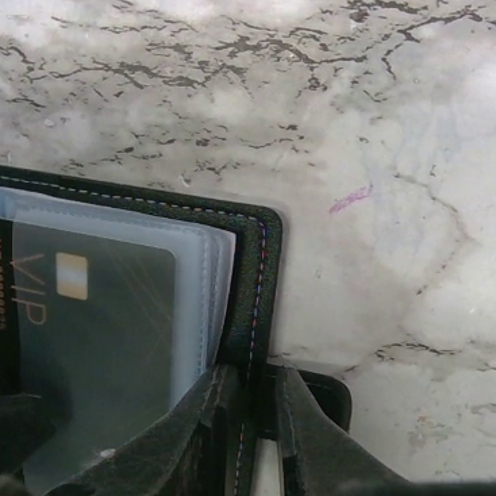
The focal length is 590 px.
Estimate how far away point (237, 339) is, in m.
0.146
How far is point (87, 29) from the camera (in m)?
0.138
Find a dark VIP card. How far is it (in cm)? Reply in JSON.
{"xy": [79, 288], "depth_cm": 14.8}
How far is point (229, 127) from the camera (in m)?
0.137
